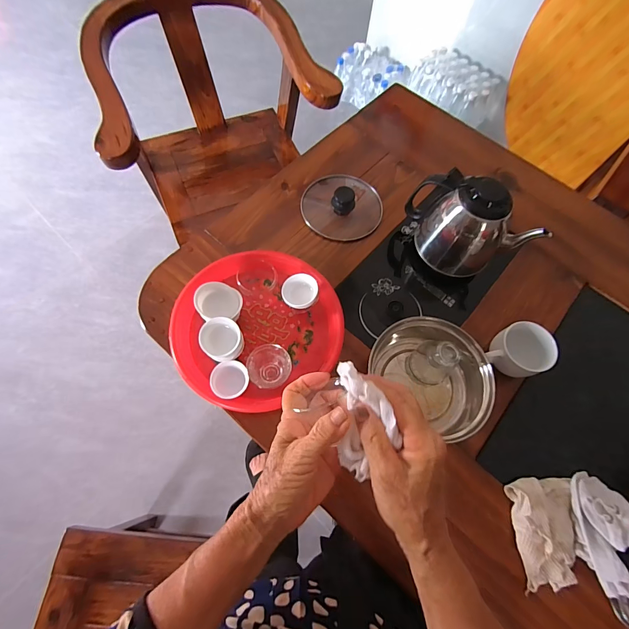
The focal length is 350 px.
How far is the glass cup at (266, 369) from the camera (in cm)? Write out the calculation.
Edge pixels: (245, 365), (292, 365)
Physical span: about 6.8 cm
Apparent span = 292 - 245 = 47 px
Distance from the camera = focal length * physical span / apparent span = 350 * 6.8 / 47 = 50.6 cm
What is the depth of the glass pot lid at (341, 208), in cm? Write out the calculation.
Edge pixels: (300, 209), (383, 209)
Physical span: about 15.3 cm
Apparent span = 383 - 300 = 83 px
Distance from the camera = focal length * physical span / apparent span = 350 * 15.3 / 83 = 64.5 cm
